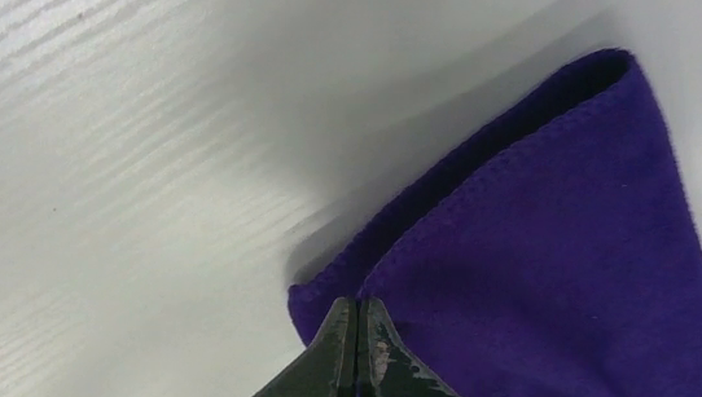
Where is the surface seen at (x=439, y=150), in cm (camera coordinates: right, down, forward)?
(2.9, -1.5, 18.1)

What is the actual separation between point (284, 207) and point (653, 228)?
0.137m

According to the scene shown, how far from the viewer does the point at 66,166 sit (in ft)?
0.536

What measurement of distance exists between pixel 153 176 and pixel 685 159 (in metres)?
0.182

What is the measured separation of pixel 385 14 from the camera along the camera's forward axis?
0.525ft

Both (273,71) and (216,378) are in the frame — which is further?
(216,378)

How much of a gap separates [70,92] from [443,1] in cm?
10.6

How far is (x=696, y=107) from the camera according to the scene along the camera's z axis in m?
0.190

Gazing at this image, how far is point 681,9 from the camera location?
0.174 metres

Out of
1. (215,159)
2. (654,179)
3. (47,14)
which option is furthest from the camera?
(654,179)

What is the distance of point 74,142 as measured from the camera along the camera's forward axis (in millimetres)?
161

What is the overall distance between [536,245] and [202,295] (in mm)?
120

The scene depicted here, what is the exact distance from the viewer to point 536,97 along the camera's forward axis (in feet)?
0.584

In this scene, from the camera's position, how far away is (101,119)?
0.159m

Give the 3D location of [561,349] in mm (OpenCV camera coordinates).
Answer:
(87, 63, 224)

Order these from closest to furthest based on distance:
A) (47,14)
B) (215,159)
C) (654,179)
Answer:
1. (47,14)
2. (215,159)
3. (654,179)

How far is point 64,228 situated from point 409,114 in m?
0.111

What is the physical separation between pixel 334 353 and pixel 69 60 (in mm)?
109

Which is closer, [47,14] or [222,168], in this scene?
[47,14]

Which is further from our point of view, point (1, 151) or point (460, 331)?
point (460, 331)

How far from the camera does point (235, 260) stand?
0.610 feet

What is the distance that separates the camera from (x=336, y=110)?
0.170 metres

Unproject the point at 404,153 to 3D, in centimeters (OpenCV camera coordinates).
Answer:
(1.7, -1.4, 17.9)
